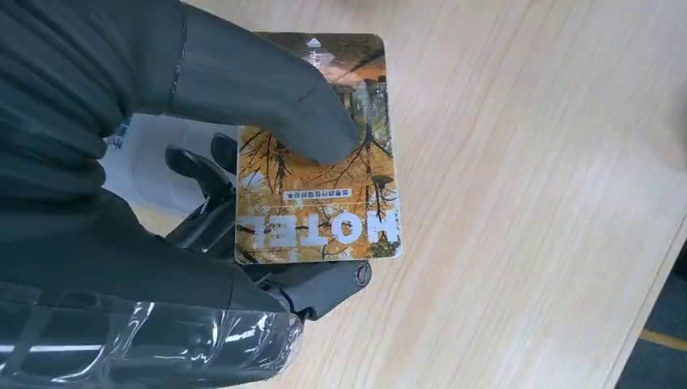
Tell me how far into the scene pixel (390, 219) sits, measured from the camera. 12.0 centimetres or so.
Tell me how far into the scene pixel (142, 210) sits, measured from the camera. 18.2 centimetres or so.
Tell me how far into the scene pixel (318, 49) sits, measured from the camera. 12.5 centimetres or so.
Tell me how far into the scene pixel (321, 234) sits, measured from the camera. 11.7 centimetres or so.
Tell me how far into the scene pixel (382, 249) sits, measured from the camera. 11.8 centimetres or so.
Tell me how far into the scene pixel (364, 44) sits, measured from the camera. 12.6 centimetres or so.
